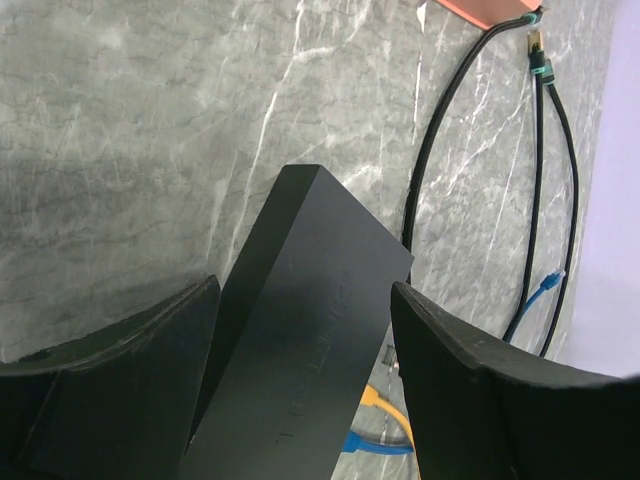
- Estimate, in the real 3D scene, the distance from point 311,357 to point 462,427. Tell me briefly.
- distance from point 311,357 to point 462,427 is roughly 116 millimetres
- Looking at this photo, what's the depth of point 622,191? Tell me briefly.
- The camera is separated from point 622,191 by 694 millimetres.
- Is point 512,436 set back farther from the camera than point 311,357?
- No.
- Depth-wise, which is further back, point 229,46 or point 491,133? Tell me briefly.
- Ranking point 229,46 and point 491,133 by depth, the farther comes out as point 491,133.
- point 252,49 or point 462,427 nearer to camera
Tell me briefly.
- Of point 252,49 and point 462,427, the lower depth value goes to point 462,427.
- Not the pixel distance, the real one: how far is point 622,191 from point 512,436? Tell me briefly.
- The 3D distance between point 622,191 and point 512,436 comes to 827 millimetres.
